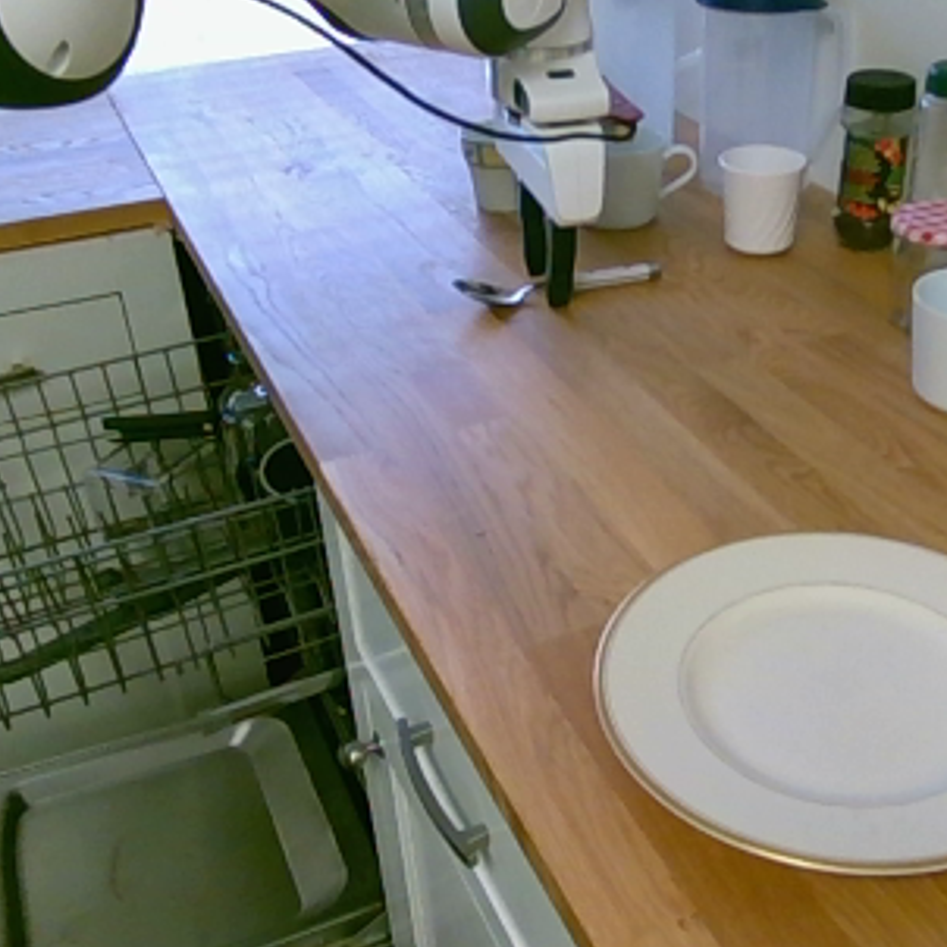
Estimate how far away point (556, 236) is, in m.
0.998
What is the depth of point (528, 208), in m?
1.082
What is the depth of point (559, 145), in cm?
92.3
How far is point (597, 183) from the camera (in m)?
0.942
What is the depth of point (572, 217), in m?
0.950
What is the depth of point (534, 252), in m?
1.107
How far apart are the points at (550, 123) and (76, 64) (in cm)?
43.9
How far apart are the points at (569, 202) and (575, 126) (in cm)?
5.7
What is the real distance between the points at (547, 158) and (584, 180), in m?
0.034
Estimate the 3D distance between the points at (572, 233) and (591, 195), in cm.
6.1
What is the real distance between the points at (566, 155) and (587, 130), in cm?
2.7
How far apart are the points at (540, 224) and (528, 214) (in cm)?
1.5
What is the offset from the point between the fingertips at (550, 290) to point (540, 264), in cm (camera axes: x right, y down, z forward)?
-1.1, -2.7, 2.7
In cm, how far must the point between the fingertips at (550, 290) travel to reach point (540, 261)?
4.1
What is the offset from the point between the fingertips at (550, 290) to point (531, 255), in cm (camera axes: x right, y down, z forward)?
-1.9, -3.5, 1.9
